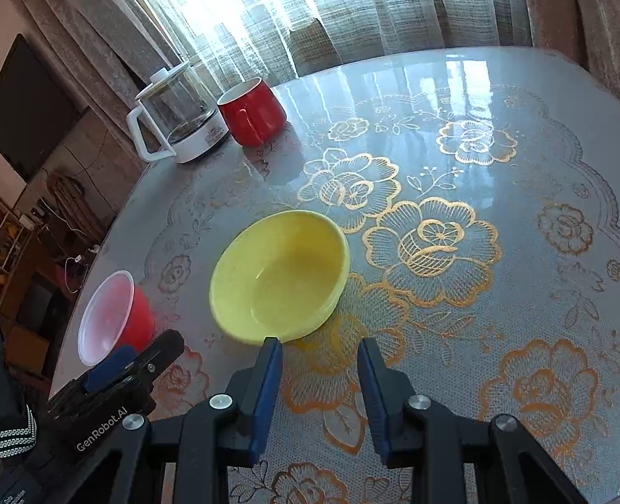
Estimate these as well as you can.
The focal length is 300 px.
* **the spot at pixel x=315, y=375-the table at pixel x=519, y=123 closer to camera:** spot at pixel x=315, y=375
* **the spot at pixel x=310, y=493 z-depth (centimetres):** 15.0
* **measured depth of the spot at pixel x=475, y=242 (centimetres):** 21.2
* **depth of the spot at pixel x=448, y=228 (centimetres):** 22.9
